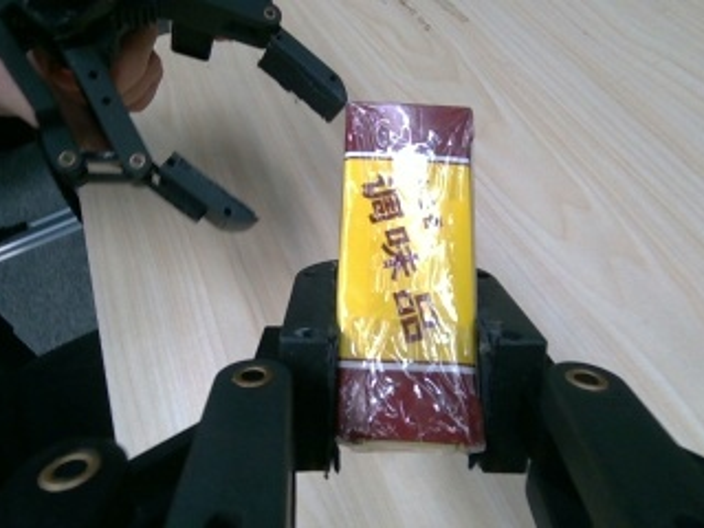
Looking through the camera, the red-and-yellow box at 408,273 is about 9cm away.
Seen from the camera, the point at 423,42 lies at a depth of 33cm.
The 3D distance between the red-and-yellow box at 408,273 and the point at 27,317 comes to 123cm.
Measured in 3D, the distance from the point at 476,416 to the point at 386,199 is 4cm.
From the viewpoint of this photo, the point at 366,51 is 34cm away.
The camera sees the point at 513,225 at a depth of 25cm.
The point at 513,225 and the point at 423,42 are 16cm apart.
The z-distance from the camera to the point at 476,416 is 8cm.
